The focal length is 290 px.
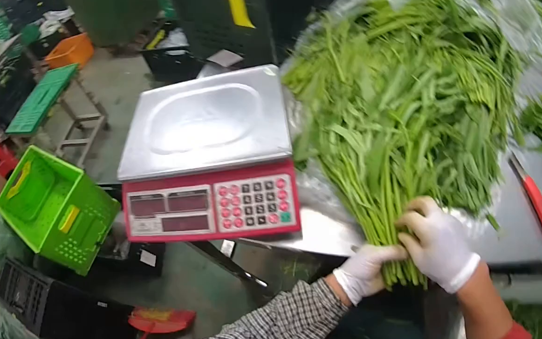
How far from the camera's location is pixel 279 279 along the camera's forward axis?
1.164 metres

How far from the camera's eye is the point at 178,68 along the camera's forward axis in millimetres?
1744

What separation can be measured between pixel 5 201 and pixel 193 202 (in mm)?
1428

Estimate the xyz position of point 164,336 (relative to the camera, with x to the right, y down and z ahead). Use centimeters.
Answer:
(-46.1, 77.9, 107.4)

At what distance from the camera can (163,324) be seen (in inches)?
42.81

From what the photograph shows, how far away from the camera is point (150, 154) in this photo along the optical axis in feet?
1.466

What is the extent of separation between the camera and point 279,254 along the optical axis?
1314 mm

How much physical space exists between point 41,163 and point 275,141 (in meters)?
1.481

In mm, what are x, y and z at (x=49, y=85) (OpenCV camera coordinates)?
(-1398, -480, 1346)

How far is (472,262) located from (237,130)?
0.387 m

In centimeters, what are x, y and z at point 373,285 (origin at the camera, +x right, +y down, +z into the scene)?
(14.1, 16.4, 35.7)

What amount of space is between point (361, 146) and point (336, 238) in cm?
16.1

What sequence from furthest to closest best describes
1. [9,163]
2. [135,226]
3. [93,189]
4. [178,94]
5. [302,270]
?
[9,163]
[302,270]
[93,189]
[178,94]
[135,226]

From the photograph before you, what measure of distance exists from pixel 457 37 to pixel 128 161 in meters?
0.740

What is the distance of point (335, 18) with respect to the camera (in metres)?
0.658

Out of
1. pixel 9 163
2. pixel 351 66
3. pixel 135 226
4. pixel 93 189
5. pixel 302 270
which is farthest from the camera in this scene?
pixel 9 163

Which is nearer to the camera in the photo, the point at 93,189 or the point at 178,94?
the point at 178,94

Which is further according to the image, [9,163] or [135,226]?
[9,163]

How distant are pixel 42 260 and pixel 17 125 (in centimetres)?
86.4

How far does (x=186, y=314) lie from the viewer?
3.782ft

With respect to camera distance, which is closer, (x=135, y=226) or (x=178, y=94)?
(x=135, y=226)

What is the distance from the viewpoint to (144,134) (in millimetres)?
473

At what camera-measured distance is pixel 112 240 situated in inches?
51.64
